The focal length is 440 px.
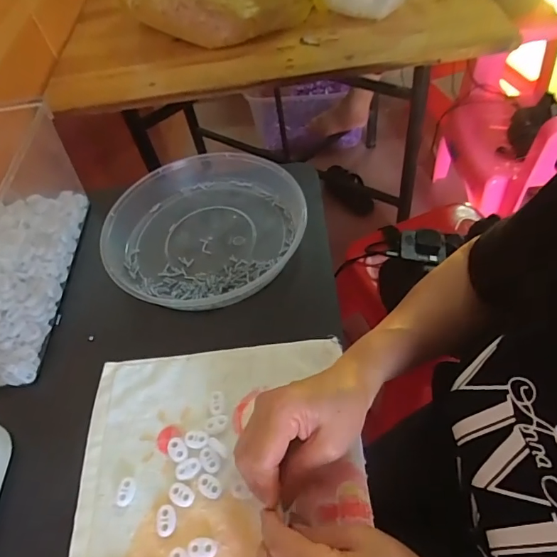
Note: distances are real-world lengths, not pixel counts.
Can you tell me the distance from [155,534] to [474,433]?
25.7cm

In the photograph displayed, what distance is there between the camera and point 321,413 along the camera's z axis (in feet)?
1.069

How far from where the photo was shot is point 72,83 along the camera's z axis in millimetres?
841

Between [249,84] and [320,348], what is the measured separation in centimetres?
57.8

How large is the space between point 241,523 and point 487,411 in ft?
0.669

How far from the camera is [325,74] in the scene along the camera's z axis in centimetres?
80.0

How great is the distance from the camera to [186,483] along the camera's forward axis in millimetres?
368

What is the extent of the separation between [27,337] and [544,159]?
1.138m

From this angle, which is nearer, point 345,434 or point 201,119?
point 345,434

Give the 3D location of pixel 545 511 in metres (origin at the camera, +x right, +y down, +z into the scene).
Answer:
(0.158, 0.138, 0.263)

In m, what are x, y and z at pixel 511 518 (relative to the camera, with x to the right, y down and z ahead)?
(0.149, 0.153, 0.284)

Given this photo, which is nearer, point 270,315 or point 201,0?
point 270,315

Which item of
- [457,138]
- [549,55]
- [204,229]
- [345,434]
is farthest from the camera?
[549,55]

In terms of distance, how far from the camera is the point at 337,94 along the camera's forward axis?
1650 millimetres

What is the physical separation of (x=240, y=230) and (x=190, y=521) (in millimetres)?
317

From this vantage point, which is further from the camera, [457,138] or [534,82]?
[534,82]

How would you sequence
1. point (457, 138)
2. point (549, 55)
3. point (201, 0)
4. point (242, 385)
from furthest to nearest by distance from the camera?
point (549, 55), point (457, 138), point (201, 0), point (242, 385)

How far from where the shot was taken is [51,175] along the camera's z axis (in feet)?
1.926

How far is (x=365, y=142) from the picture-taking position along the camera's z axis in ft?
6.203

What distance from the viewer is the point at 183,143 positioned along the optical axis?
1.647m

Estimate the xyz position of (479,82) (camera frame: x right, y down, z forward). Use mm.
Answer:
(630, -612, 1388)

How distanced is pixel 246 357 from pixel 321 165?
1379mm

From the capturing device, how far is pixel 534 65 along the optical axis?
160.1cm
